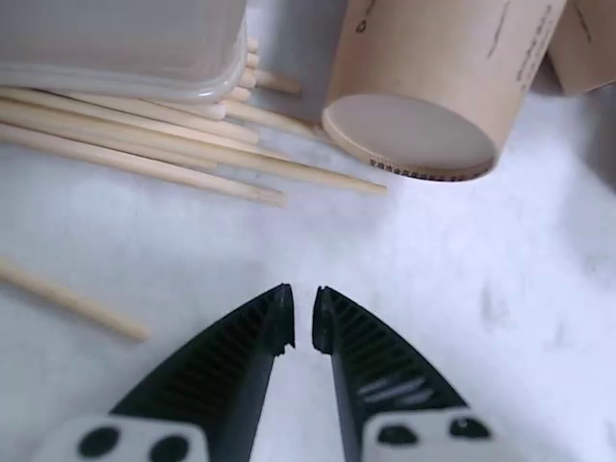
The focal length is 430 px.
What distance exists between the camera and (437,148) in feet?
0.423

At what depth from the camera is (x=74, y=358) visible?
128 mm

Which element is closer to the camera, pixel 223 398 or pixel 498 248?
pixel 223 398

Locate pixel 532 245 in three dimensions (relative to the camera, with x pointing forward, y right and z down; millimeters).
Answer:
(176, 86, 6)

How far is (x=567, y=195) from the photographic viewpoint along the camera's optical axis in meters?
0.184

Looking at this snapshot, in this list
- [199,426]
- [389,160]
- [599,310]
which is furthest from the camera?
[599,310]

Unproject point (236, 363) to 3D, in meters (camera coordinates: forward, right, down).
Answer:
(0.097, -0.018, 0.029)

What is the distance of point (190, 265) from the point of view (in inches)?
5.50

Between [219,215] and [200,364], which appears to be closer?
[200,364]

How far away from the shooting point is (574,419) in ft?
0.554

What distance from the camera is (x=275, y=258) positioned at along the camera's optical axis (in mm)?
147

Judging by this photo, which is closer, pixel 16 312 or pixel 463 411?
pixel 463 411

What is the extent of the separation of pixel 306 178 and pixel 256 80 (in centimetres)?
3.8

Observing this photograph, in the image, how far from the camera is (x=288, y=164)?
0.487 ft

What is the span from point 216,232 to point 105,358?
50 mm

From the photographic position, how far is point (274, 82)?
0.499 feet

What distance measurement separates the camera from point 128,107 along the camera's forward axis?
136 mm

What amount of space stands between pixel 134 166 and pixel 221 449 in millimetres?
93

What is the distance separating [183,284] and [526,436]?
13.6 cm

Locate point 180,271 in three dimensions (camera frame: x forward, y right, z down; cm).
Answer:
(13.9, -4.4, 1.3)

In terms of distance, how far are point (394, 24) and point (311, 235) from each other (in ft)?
0.234

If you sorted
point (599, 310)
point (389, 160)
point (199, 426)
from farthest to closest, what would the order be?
point (599, 310) > point (389, 160) > point (199, 426)
